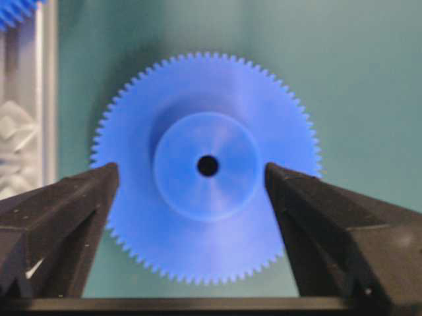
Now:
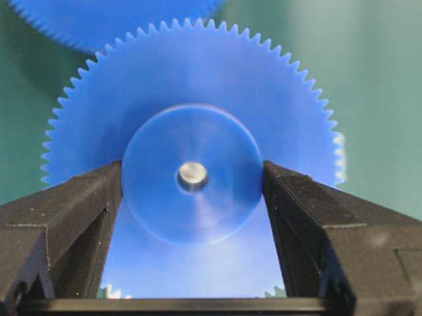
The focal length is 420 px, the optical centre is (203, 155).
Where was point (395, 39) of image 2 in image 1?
[280, 13]
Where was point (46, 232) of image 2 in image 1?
on the gripper
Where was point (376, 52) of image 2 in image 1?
[258, 28]
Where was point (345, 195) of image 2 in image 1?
on the gripper
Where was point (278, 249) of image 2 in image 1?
moved
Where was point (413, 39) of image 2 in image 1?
[300, 14]
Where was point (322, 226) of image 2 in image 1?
on the gripper
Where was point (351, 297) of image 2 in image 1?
on the gripper
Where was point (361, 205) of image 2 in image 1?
on the gripper
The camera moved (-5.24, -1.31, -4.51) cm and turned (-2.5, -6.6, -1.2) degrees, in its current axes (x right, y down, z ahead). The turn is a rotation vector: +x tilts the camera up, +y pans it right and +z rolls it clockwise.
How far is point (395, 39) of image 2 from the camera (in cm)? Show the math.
Match in image 1: (280, 13)
Lens distortion: small
Without the rotation = (280, 13) rotated by (2.5, 6.6, 1.2) degrees = (336, -10)
Parallax in x = 336 − 395 = -59 px
Pixels from centre = 336 − 203 = 133 px
Depth = (focal length × move right − pixels from centre × move ahead) / parallax = (420 × (-5.24) − 133 × (-4.51)) / (-59) = (-2200.8 − (-599.83)) / (-59) = -1600.97 / (-59) = 27.1 cm
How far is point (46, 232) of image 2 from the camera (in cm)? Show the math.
Match in image 1: it moves with the camera, so can't triangulate
Depth by eye ≈ 9.7 cm
